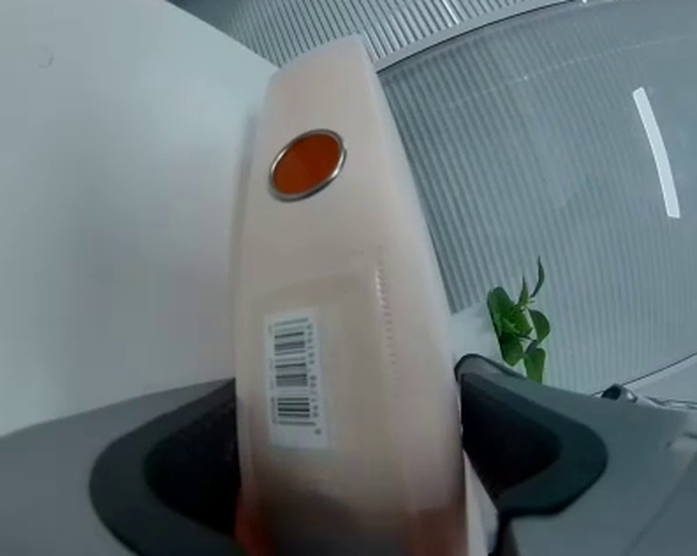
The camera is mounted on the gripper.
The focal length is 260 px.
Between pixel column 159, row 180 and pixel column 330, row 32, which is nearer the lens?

Pixel column 159, row 180

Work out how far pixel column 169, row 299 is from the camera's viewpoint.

9.7 cm

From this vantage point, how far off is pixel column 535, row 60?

42.9 cm

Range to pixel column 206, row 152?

12.6 cm

